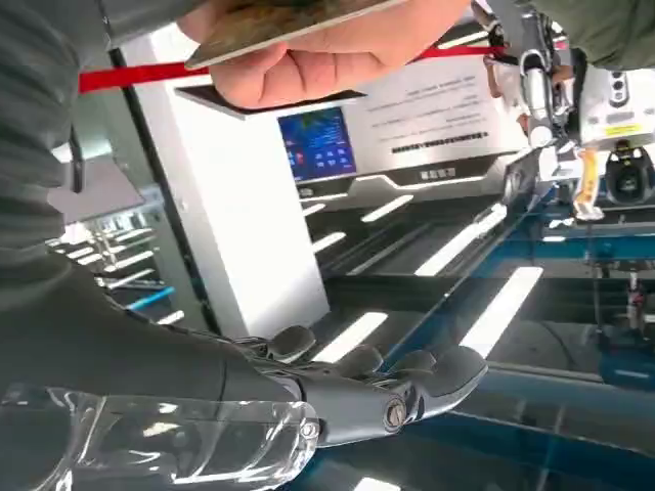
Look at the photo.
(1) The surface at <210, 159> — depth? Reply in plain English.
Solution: That's 3.27 m.
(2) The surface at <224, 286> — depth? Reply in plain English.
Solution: That's 3.38 m.
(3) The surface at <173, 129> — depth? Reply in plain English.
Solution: That's 3.17 m.
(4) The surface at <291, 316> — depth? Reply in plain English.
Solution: That's 3.64 m.
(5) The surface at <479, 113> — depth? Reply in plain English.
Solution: That's 6.49 m.
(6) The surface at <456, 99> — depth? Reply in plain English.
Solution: That's 6.67 m.
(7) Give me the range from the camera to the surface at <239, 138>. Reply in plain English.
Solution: 3.46 m, roughly.
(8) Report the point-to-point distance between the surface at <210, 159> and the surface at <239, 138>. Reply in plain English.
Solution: 0.33 m
